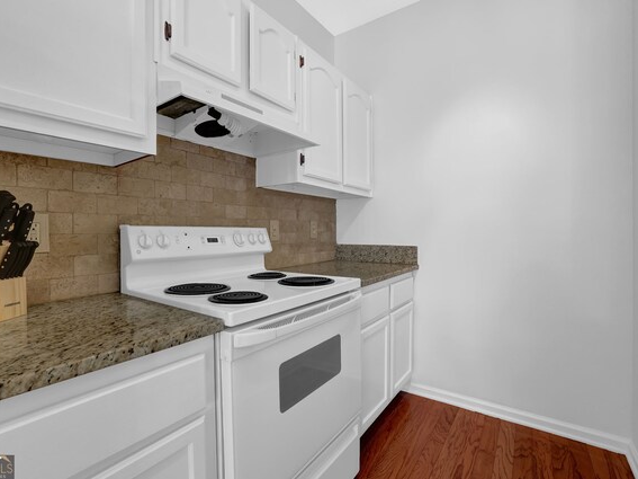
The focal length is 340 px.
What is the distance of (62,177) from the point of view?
1167mm

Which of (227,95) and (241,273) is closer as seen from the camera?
(227,95)

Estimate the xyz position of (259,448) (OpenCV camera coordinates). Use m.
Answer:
(-0.18, 0.64, 1.02)

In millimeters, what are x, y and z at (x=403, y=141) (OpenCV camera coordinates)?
(605, -709, 2462)

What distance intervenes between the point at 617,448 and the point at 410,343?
1125 millimetres

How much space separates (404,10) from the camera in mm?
2446

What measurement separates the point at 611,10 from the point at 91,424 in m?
2.75

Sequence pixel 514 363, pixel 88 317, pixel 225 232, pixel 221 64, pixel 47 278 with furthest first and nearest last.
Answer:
pixel 514 363
pixel 225 232
pixel 221 64
pixel 47 278
pixel 88 317

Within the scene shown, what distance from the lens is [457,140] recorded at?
225 cm

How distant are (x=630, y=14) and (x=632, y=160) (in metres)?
0.74

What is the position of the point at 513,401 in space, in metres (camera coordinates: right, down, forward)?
(1.18, 0.98, 2.10)

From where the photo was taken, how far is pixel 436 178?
2.34 meters

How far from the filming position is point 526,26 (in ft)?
6.69

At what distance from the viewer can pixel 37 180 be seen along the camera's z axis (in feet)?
3.63

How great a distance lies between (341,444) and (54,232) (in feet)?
4.68

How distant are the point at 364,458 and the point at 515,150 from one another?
194cm

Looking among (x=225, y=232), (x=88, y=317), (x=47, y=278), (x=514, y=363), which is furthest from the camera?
(x=514, y=363)

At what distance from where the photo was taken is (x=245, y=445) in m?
0.97

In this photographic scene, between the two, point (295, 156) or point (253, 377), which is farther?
point (295, 156)

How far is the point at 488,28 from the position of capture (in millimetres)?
2156

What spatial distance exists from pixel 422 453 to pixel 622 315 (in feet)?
4.14

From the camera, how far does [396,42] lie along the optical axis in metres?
2.49
